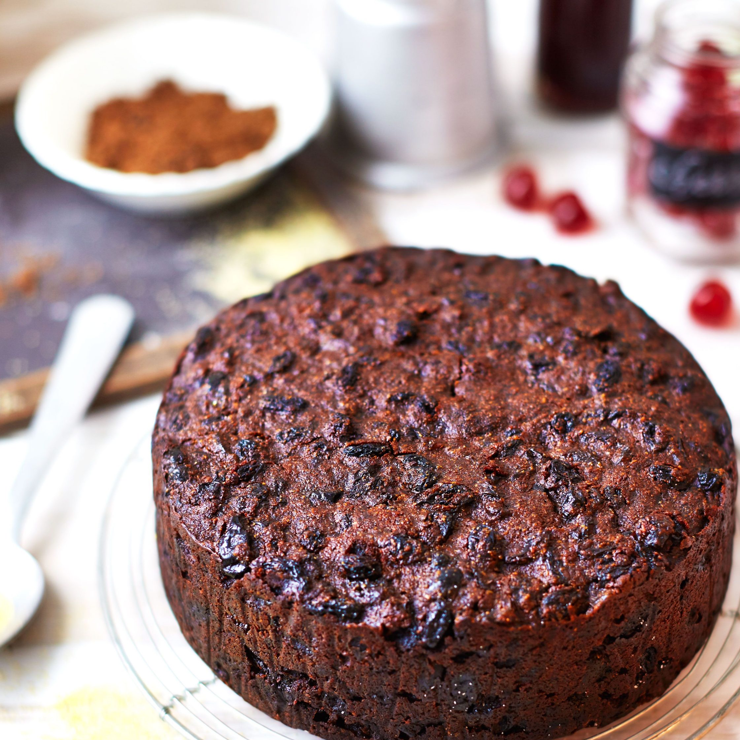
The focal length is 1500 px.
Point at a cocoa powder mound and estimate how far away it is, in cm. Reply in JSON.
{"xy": [175, 132], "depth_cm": 71.1}
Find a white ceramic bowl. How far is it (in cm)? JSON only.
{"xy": [192, 68], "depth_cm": 75.9}
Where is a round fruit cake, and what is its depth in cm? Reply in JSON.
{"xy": [444, 501], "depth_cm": 51.5}
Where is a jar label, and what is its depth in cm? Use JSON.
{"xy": [711, 174], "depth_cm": 67.0}
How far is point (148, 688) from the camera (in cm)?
53.9
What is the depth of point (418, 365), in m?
0.554
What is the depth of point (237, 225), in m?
0.721
